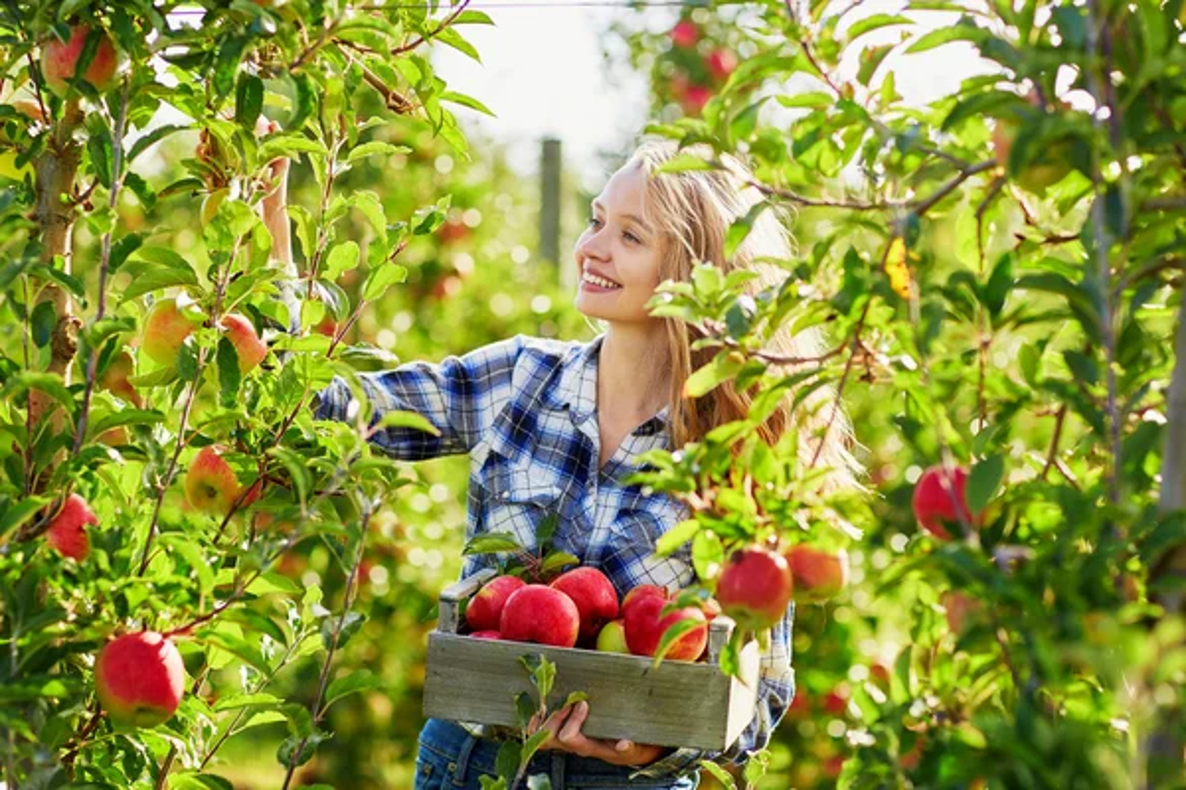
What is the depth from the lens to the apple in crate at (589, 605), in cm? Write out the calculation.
Edge pixels: (561, 574), (594, 640)
True span across the line of sight: about 8.1 cm
Apparent span = sqrt((594 - 561)^2 + (640 - 574)^2) = 74 px
Focal length: about 3060 px
Depth = focal length * true span / apparent span = 3060 * 8.1 / 74 = 334.9 cm
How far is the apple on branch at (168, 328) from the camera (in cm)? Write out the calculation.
Edge pixels: (177, 300), (146, 354)
True span across the line of sight: about 6.4 cm
Apparent span = sqrt((177 - 146)^2 + (354 - 300)^2) = 62 px
Depth = focal length * true span / apparent span = 3060 * 6.4 / 62 = 315.9 cm
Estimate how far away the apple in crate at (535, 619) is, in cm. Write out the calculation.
Edge pixels: (499, 619), (580, 619)
True span across the line of sight: about 8.7 cm
Apparent span = 580 - 499 = 81 px
Depth = focal length * true span / apparent span = 3060 * 8.7 / 81 = 328.7 cm
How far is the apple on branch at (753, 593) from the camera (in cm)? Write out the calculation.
Edge pixels: (753, 547), (753, 629)
True span across the line of sight: about 7.8 cm
Apparent span = 629 - 547 = 82 px
Depth = focal length * true span / apparent span = 3060 * 7.8 / 82 = 291.1 cm
